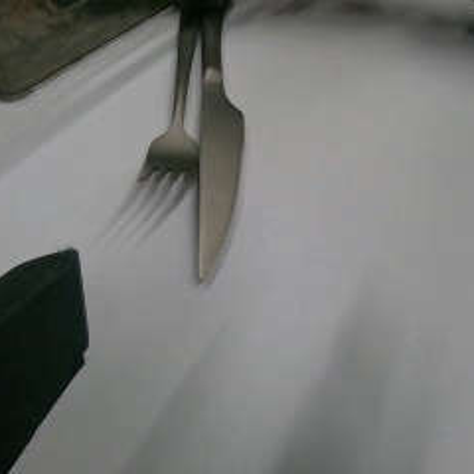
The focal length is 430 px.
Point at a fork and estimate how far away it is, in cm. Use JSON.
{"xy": [172, 158], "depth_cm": 18.8}
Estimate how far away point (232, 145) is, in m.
0.198
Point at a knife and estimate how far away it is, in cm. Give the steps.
Pixel: (222, 119)
Edge pixels: (200, 143), (241, 143)
Size in pixels = 241 − 200 = 41 px
Actual size ≈ 1.9 cm
Distance from the camera = focal length × actual size ÷ size in pixels = 430 × 1.9 ÷ 41 = 19.9 cm
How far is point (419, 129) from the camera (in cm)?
22.8
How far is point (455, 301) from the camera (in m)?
0.162
